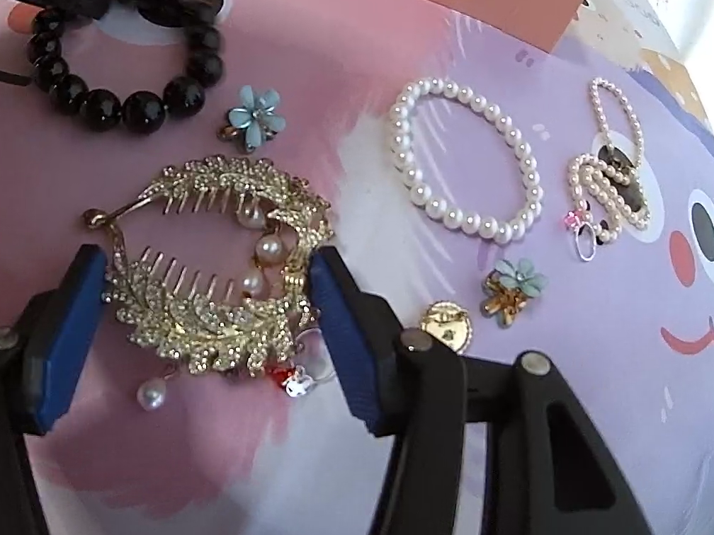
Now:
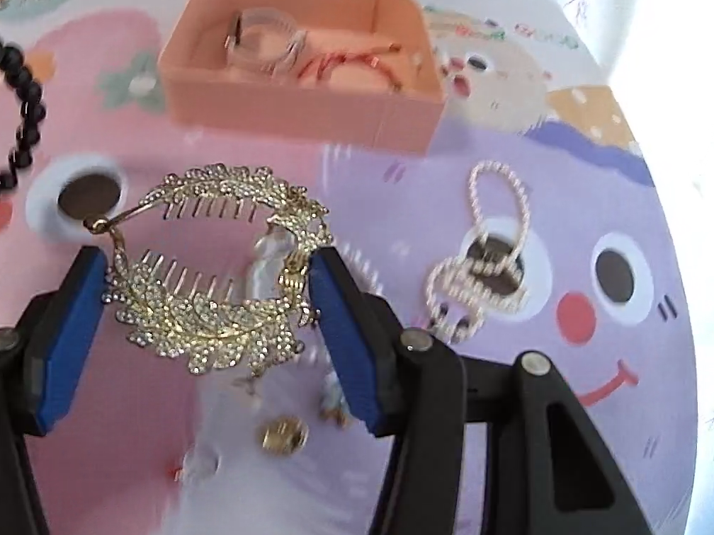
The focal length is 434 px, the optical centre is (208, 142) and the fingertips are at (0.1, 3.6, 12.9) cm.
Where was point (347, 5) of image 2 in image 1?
out of view
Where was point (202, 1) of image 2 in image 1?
out of view
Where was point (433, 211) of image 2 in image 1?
[564, 106]
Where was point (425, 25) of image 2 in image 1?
out of view
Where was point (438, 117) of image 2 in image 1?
[572, 14]
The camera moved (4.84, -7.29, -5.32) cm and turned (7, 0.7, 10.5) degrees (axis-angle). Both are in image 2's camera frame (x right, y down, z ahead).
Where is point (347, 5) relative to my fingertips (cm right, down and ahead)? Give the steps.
In image 1: out of view, so can't triangulate
Depth ≈ 32.6 cm
Right of the camera ≈ 11.2 cm
Down from the camera ≈ -11.1 cm
From the fingertips = (right, down, depth) - fingertips = (11.2, -11.1, 32.6) - (0.1, 3.6, 12.9) = (11.1, -14.7, 19.7) cm
Between the fingers? no
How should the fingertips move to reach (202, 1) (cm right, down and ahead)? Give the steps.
In image 1: out of view, so can't triangulate
Depth ≈ 33.0 cm
Right of the camera ≈ -0.4 cm
Down from the camera ≈ -11.1 cm
From the fingertips = (right, down, depth) - fingertips = (-0.4, -11.1, 33.0) - (0.1, 3.6, 12.9) = (-0.5, -14.7, 20.1) cm
Between the fingers? no
